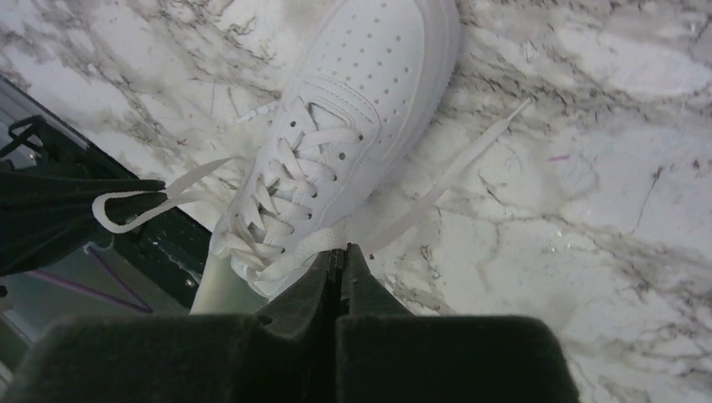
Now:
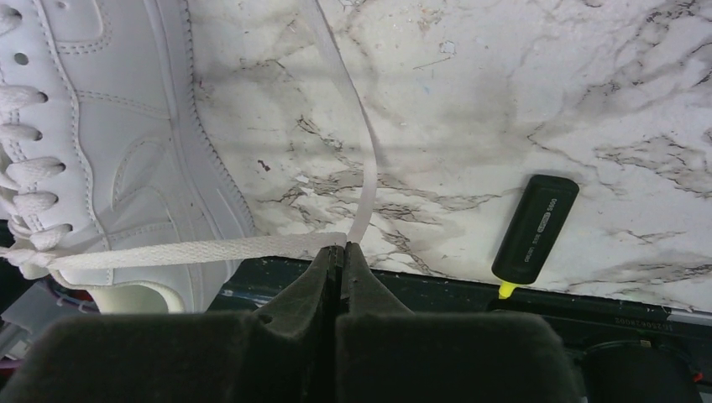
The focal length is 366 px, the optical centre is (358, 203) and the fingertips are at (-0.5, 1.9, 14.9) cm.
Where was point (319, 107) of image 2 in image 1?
[443, 249]
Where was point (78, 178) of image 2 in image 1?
[311, 226]
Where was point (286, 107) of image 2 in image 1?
[421, 235]
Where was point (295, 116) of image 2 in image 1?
[423, 243]
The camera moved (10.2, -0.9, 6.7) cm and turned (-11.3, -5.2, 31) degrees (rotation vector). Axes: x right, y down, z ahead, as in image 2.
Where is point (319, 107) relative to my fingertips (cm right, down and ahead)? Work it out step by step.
Same point in image 1: (443, 249)
Lens distortion: small
With the camera's turn undone = (443, 249) rotated by (11.3, 5.2, -31) degrees = (471, 119)
Shift in x = 471 − 319 = 152 px
Pixels from centre = 471 − 358 = 113 px
Depth = (focal length × move right − pixels from centre × move ahead) ÷ shift = (366 × 10.2 − 113 × 6.7) ÷ 152 = (3733.2 − 757.1) ÷ 152 = 2976.1 ÷ 152 = 19.6 cm
Right of the camera = (x − centre x) × depth ÷ focal length = (319 − 358) × 19.6 ÷ 366 = -2.1 cm
Down from the camera = (y − centre y) × depth ÷ focal length = (107 − 203) × 19.6 ÷ 366 = -5.1 cm
Offset = (right, down, depth) − fingertips = (-2.1, -5.1, 19.6) − (-0.5, 1.9, 14.9) = (-1.6, -7.0, 4.7) cm
Between the fingers? no
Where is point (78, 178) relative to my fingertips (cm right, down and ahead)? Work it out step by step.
Same point in image 1: (311, 226)
Lens distortion: small
With the camera's turn undone = (311, 226) rotated by (11.3, 5.2, -31) degrees = (342, 169)
Shift in x = 342 − 78 = 264 px
Pixels from centre = 342 − 358 = -16 px
Depth = (focal length × move right − pixels from centre × move ahead) ÷ shift = (366 × 10.2 − (-16) × 6.7) ÷ 264 = (3733.2 − (-107.2)) ÷ 264 = 3840.4 ÷ 264 = 14.5 cm
Right of the camera = (x − centre x) × depth ÷ focal length = (78 − 358) × 14.5 ÷ 366 = -11.1 cm
Down from the camera = (y − centre y) × depth ÷ focal length = (178 − 203) × 14.5 ÷ 366 = -1.0 cm
Offset = (right, down, depth) − fingertips = (-11.1, -1.0, 14.5) − (-0.5, 1.9, 14.9) = (-10.6, -2.9, -0.4) cm
Between the fingers? no
